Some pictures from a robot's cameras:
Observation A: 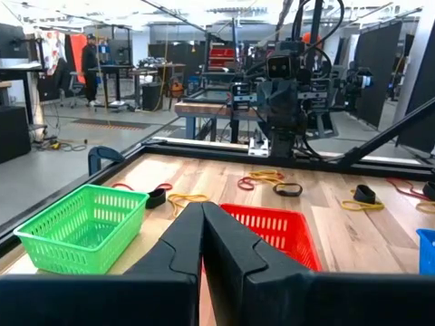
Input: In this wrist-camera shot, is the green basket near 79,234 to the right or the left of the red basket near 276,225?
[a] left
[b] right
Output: [a]
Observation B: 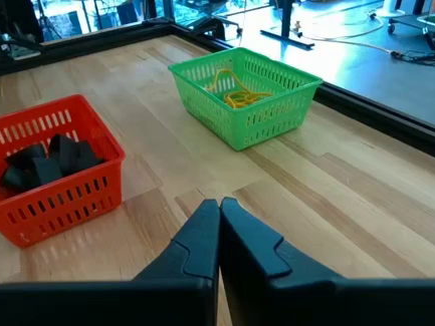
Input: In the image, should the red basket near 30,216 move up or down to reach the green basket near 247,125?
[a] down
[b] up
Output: [b]
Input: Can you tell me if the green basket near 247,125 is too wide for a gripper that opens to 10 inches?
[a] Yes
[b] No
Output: [b]
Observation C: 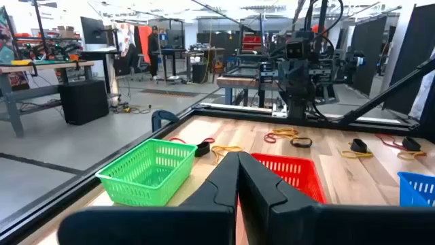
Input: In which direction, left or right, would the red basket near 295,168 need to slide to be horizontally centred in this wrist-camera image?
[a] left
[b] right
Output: [a]
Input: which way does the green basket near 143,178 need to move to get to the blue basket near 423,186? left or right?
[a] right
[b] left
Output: [a]
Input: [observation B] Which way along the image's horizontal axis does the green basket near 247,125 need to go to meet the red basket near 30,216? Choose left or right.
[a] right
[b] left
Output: [b]
